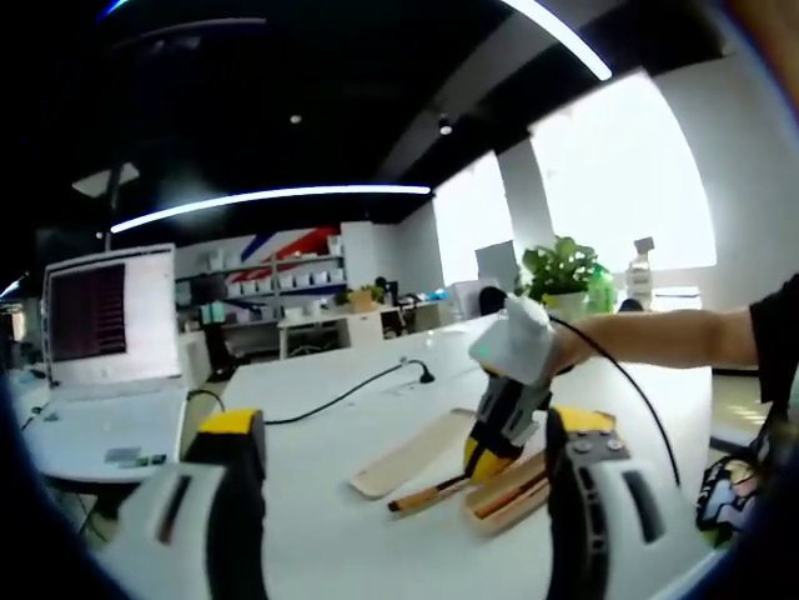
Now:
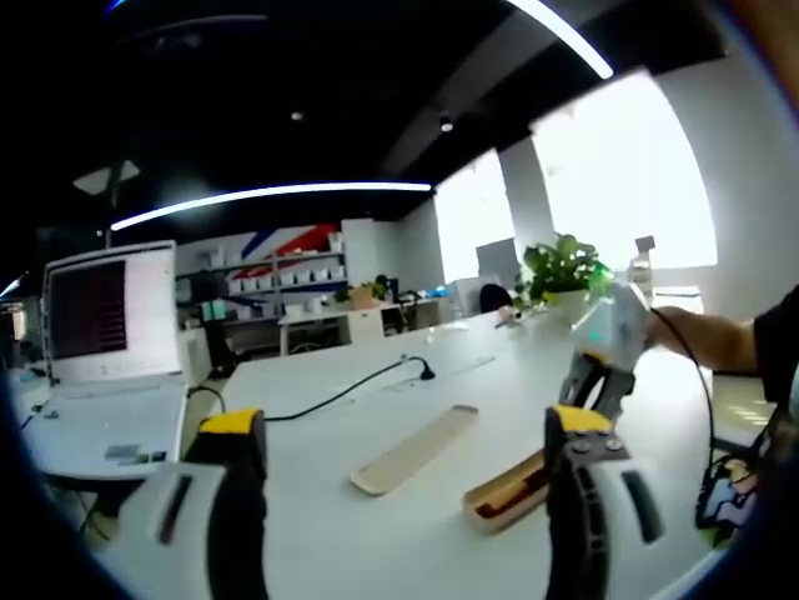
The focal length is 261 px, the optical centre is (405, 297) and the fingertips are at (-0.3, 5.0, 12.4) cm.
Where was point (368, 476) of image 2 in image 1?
[367, 479]
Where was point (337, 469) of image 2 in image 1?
[337, 471]
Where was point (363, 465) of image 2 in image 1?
[363, 468]
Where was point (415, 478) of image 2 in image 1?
[413, 481]
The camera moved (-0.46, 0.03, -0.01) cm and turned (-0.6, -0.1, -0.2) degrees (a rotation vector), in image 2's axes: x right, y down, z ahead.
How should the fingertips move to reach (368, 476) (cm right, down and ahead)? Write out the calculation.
Same point in image 1: (367, 479)
Lens distortion: too large to triangulate
Depth by eye ≈ 26.8 cm
Right of the camera ≈ -4.6 cm
Down from the camera ≈ 22.4 cm
From the fingertips = (right, down, depth) − fingertips = (-4.6, 22.4, 26.8) − (-0.3, 5.0, 12.4) = (-4.3, 17.4, 14.4) cm
Between the fingers? no
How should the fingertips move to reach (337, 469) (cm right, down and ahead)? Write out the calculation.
Same point in image 1: (337, 471)
Lens distortion: too large to triangulate
Depth by eye ≈ 28.5 cm
Right of the camera ≈ -9.1 cm
Down from the camera ≈ 22.9 cm
From the fingertips = (right, down, depth) − fingertips = (-9.1, 22.9, 28.5) − (-0.3, 5.0, 12.4) = (-8.8, 17.9, 16.1) cm
Between the fingers? no
